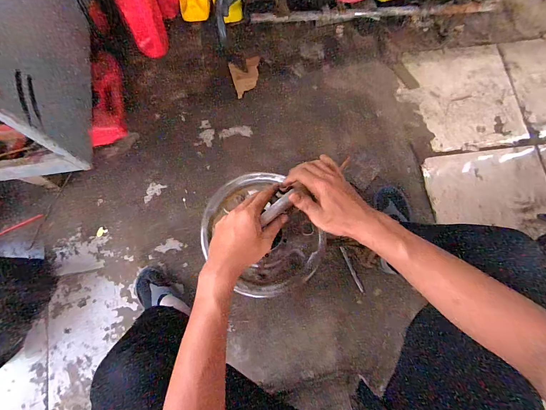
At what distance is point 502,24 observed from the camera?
3.543ft

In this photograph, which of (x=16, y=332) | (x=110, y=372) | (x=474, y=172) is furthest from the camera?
(x=474, y=172)

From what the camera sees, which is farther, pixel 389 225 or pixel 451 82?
pixel 451 82

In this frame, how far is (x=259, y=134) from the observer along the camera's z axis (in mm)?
942

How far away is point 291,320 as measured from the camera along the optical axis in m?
0.815

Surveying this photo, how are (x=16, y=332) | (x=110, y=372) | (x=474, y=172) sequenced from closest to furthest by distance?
(x=110, y=372) < (x=16, y=332) < (x=474, y=172)

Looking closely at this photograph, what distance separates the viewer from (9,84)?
465mm

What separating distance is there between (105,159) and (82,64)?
265 mm

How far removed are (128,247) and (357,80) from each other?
93.7 cm

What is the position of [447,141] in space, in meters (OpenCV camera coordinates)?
(0.584, -0.213, 1.008)

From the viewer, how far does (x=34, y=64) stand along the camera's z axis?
53.9 cm

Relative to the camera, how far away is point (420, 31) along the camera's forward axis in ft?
3.534

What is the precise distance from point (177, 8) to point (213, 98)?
0.333 meters

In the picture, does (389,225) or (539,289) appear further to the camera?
(539,289)

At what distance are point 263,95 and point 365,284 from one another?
683 millimetres

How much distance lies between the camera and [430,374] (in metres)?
0.484

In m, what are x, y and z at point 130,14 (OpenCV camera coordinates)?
(-0.430, -0.574, 0.842)

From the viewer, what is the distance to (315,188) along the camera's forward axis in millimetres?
408

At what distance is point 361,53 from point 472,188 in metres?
0.593

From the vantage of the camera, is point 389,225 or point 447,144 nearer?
point 389,225

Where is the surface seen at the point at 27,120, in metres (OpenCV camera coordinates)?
(-0.455, -0.156, 0.504)

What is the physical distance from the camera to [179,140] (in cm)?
93.4

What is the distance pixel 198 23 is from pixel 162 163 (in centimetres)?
53.7
